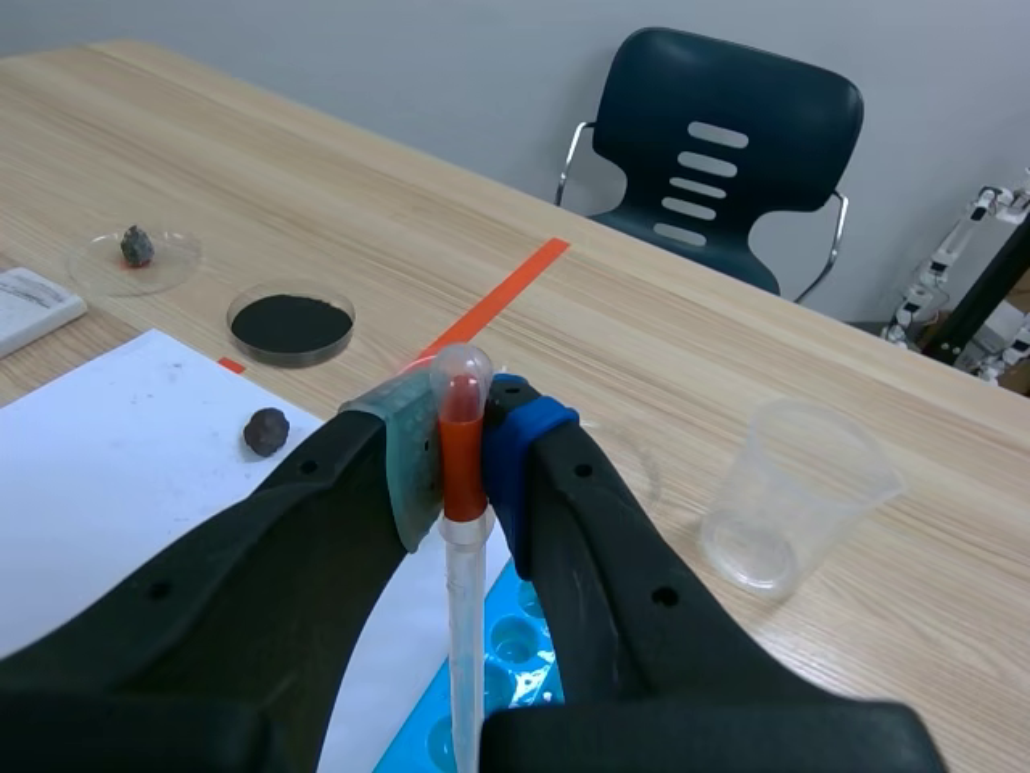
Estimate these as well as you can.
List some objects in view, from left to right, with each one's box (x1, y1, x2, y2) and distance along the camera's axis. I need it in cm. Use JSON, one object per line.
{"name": "white paper sheet", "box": [0, 332, 447, 773], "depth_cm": 35.1}
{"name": "petri dish", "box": [68, 222, 201, 296], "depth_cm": 47.2}
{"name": "dark rock", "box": [121, 225, 154, 267], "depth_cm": 47.5}
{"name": "petri dish", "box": [227, 280, 356, 367], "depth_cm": 45.7}
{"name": "black powder", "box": [230, 295, 352, 354], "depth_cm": 45.7}
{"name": "dark rock", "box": [243, 407, 290, 457], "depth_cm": 36.9}
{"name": "blue plastic tray", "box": [375, 562, 563, 773], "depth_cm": 24.0}
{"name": "red tape strip", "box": [417, 238, 570, 362], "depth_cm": 51.0}
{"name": "dark green chair", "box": [555, 27, 863, 301], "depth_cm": 111.7}
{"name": "petri dish", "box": [581, 419, 663, 515], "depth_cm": 42.9}
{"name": "clear plastic cup", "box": [702, 399, 906, 597], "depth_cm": 35.5}

